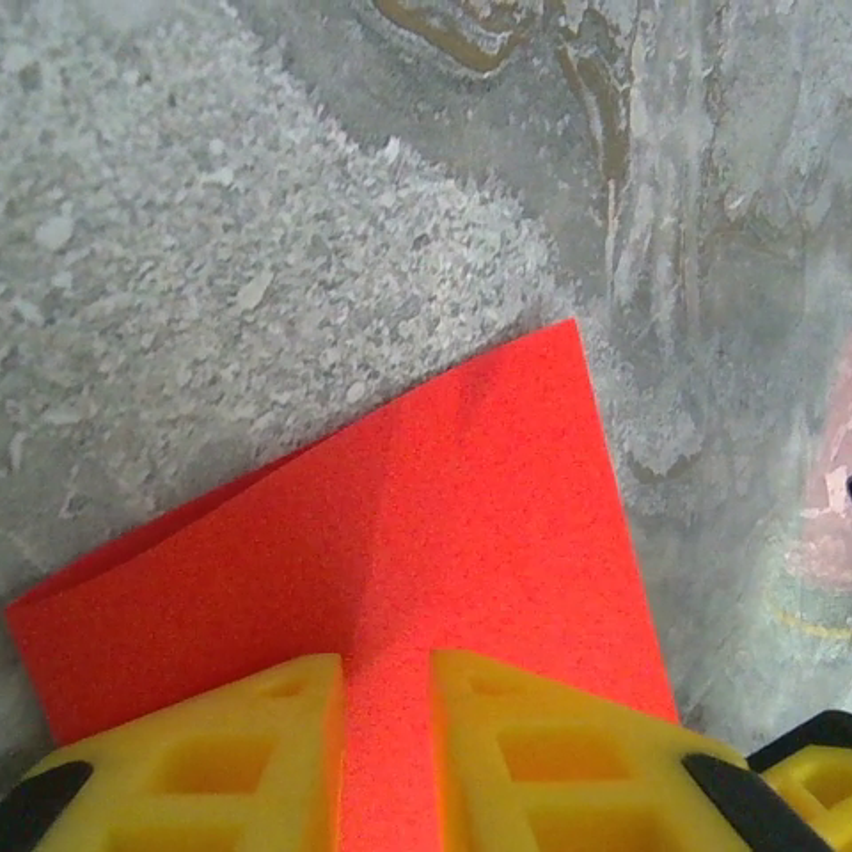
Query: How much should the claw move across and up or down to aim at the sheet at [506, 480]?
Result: 20 millimeters to the right and 15 millimeters up
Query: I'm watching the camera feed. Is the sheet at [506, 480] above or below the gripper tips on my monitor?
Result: above
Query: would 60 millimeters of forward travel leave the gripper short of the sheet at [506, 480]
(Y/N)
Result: N
